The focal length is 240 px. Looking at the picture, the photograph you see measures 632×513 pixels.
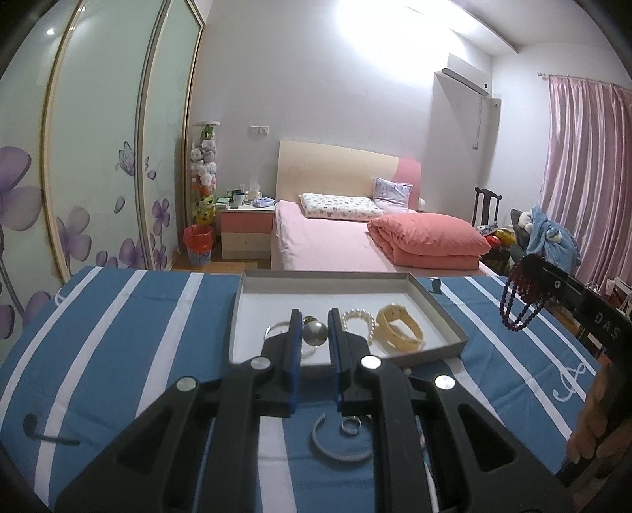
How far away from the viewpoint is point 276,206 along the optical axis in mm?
2020

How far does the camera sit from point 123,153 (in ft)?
3.001

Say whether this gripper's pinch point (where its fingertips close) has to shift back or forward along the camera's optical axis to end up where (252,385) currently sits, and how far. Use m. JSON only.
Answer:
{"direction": "back", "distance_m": 0.064}

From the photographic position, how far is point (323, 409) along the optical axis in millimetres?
222

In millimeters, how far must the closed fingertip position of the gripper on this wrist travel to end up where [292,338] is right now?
38

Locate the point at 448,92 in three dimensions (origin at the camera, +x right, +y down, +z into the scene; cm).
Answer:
(156.0, -193.7, 202.3)

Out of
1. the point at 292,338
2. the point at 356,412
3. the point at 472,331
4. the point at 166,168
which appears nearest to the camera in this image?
the point at 356,412

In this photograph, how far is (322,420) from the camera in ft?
0.686

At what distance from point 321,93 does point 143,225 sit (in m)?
1.855

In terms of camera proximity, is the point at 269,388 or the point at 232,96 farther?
the point at 232,96

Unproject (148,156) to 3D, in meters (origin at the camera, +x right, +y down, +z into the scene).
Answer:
(-1.070, -0.645, 1.183)

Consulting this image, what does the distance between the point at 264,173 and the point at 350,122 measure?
37.90 inches

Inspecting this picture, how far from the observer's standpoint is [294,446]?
0.587 ft

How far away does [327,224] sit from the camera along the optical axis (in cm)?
175.5

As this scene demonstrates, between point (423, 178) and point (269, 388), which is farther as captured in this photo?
point (423, 178)

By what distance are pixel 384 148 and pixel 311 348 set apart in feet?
7.788

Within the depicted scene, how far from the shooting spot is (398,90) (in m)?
1.965

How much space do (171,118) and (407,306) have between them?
199.8 cm

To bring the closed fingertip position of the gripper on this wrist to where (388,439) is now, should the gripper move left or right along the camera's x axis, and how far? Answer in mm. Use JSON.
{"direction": "right", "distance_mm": 18}

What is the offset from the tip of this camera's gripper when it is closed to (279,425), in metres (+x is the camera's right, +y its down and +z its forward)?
(-0.036, 0.133, 0.068)

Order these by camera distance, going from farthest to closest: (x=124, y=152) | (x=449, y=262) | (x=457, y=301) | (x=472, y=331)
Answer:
1. (x=449, y=262)
2. (x=124, y=152)
3. (x=457, y=301)
4. (x=472, y=331)

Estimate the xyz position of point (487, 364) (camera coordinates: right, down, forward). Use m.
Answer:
(0.270, 0.168, 0.284)

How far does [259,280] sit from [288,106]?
2050 mm

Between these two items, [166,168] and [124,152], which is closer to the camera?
[124,152]

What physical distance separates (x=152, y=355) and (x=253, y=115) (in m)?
2.173

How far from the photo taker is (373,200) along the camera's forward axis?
224.9 centimetres

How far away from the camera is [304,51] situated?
166.0cm
